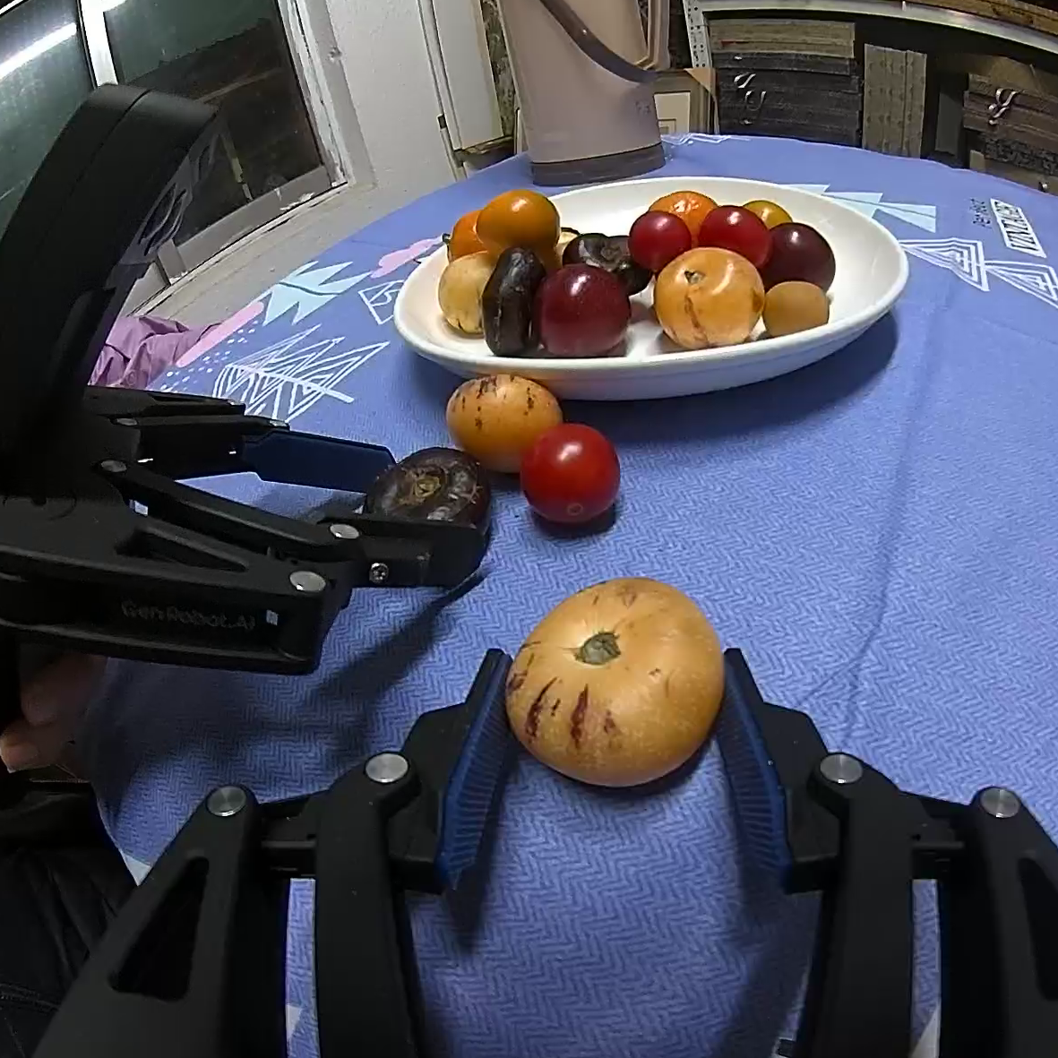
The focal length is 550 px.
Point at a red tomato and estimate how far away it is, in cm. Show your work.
Pixel: (572, 466)
Opposite edges: (520, 473), (619, 473)
Span in the image = 619 - 520 = 99 px
Physical span ≈ 2.9 cm
Distance from the camera = focal length × physical span / span in the image = 550 × 2.9 / 99 = 16.1 cm
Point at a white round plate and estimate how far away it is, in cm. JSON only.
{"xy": [871, 271], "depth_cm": 22.6}
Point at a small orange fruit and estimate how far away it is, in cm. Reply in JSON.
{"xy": [682, 202], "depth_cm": 23.9}
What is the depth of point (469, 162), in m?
1.400
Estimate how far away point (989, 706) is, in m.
0.110
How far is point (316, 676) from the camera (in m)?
0.146
